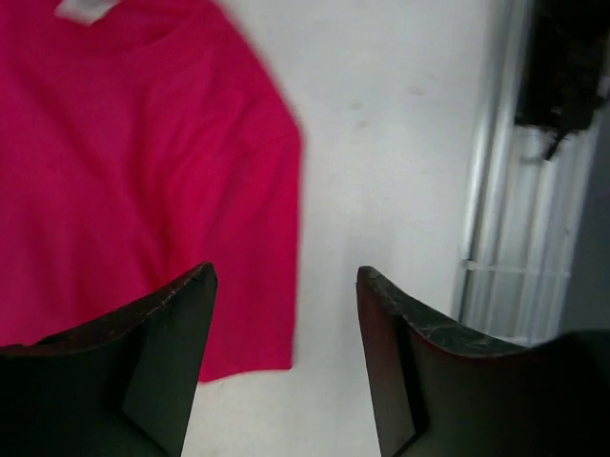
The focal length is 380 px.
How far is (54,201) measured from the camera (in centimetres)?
29.5

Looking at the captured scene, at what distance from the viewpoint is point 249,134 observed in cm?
29.9

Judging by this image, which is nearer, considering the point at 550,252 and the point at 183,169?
the point at 183,169

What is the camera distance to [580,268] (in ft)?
1.13

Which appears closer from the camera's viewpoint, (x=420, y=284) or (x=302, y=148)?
(x=302, y=148)

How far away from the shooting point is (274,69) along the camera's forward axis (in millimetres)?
297

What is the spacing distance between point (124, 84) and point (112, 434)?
0.28 m

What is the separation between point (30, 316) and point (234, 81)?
0.25 meters

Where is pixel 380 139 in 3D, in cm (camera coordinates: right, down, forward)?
(6.9, -7.7, 31.1)

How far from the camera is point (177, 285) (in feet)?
0.39

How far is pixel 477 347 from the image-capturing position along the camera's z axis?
6.9cm

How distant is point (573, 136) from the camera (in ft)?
1.07

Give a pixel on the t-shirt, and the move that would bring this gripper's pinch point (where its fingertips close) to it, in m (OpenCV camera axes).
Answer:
(124, 171), offset (-0.133, -0.065, 0.147)

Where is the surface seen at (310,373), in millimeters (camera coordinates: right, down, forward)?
(11, 127, 334)

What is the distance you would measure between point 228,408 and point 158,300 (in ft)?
0.88

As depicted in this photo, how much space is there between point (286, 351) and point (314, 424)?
0.252 feet

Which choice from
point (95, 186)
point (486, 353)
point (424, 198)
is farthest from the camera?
point (424, 198)

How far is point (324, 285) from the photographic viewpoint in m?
0.32
